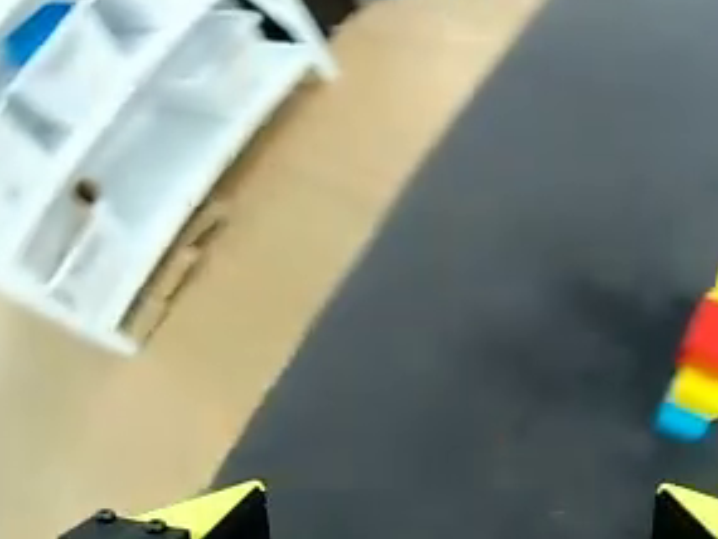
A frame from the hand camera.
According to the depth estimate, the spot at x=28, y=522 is 1.5 metres from the camera.
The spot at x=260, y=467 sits 0.4 metres from the camera.
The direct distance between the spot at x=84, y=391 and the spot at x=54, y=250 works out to 0.5 metres.
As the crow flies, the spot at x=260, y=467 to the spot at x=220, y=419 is 1.0 metres.
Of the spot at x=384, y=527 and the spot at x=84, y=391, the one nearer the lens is the spot at x=384, y=527.
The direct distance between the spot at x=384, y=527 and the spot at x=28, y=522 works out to 1.8 metres.
